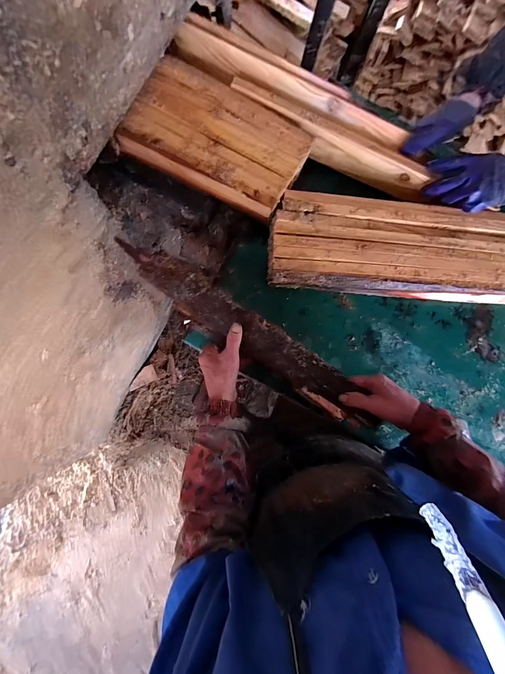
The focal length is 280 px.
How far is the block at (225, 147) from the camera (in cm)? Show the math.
Opposite edges: (136, 96), (294, 181)
Real size ≈ 31.7 cm
Size in the image = √((294 − 136)² + (181 − 96)²) = 179 px
Distance from the camera = focal length × real size ÷ size in the image = 280 × 31.7 ÷ 179 = 49.6 cm
